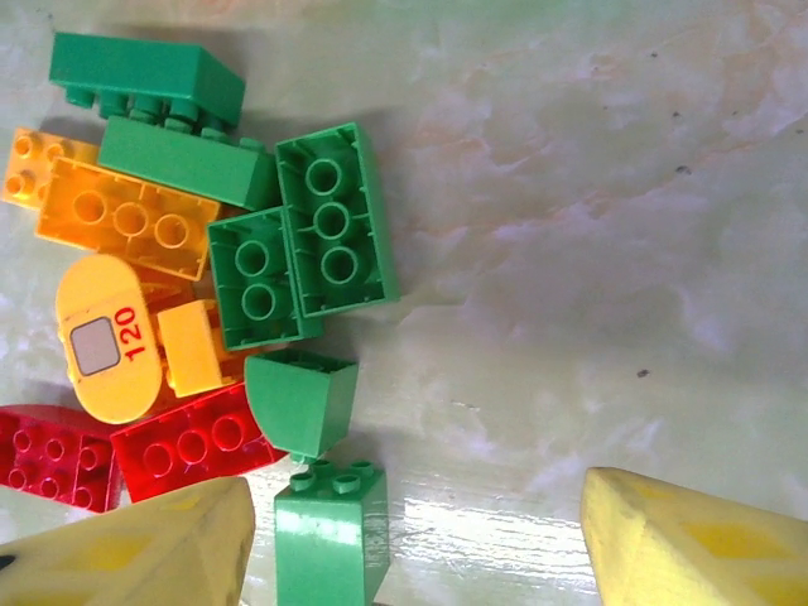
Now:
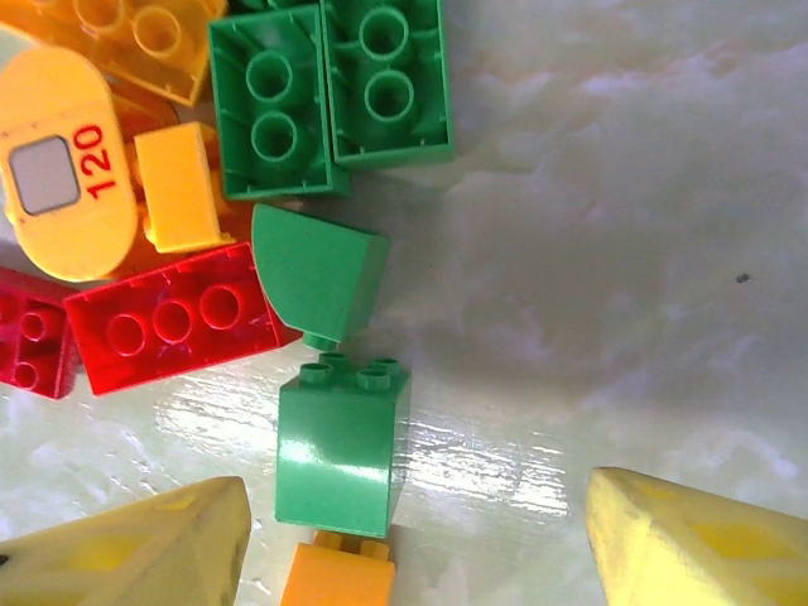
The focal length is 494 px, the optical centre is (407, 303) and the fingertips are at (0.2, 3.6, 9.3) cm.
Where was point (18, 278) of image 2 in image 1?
[77, 418]
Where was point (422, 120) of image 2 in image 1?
[365, 281]
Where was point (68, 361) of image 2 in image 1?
[114, 484]
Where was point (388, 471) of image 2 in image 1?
[363, 559]
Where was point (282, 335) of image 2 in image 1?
[274, 453]
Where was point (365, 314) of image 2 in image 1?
[343, 426]
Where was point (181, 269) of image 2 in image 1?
[196, 406]
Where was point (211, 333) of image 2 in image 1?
[222, 454]
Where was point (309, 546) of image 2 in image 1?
out of view
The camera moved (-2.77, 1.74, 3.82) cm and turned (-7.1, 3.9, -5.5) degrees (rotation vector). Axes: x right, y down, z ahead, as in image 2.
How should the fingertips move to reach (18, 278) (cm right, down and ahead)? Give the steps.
Match in image 1: (77, 418)
Lens distortion: small
With the camera's turn undone = (77, 418) rotated by (7.1, -3.9, 5.5) degrees = (25, 325)
Shift in y = 325 - 278 = 47 px
Pixels from centre = 325 - 303 = 22 px
Depth = (focal length × move down - pixels from centre × move ahead) / shift = (494 × 1.74 - 22 × 3.82) / 47 = (859.56 - 84.04) / 47 = 775.52 / 47 = 16.5 cm
Right of the camera ≈ -13.2 cm
Down from the camera ≈ -0.9 cm
From the fingertips = (right, down, depth) - fingertips = (-13.2, -0.9, 16.5) - (0.2, 3.6, 9.3) = (-13.4, -4.5, 7.2) cm
If I closed now, would that point be between the fingertips? no
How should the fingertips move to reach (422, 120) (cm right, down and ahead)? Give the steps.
Match in image 1: (365, 281)
Lens distortion: small
With the camera's turn undone = (365, 281) rotated by (7.1, -3.9, 5.5) degrees = (335, 213)
Shift in y = 213 - 120 = 93 px
Pixels from centre = 213 - 303 = -90 px
Depth = (focal length × move down - pixels from centre × move ahead) / shift = (494 × 1.74 - (-90) × 3.82) / 93 = (859.56 - (-343.8)) / 93 = 1203.36 / 93 = 12.9 cm
Right of the camera = (x - centre x) × depth / focal length = (422 - 407) × 12.9 / 494 = 0.4 cm
Down from the camera = (y - centre y) × depth / focal length = (120 - 303) × 12.9 / 494 = -4.8 cm
From the fingertips = (right, down, depth) - fingertips = (0.4, -4.8, 12.9) - (0.2, 3.6, 9.3) = (0.2, -8.4, 3.6) cm
If I closed now, would that point be between the fingertips? no
